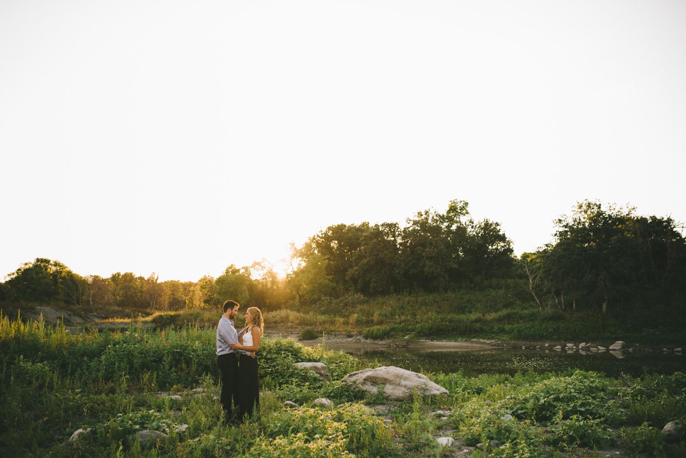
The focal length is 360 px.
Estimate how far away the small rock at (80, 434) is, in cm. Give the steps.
Edges: (69, 440), (90, 427)
Actual size ≈ 39.5 cm
Size in pixels = √((90 − 69)² + (440 − 427)²) = 25 px
Distance from the camera = focal length × actual size ÷ size in pixels = 360 × 39.5 ÷ 25 = 568.8 cm
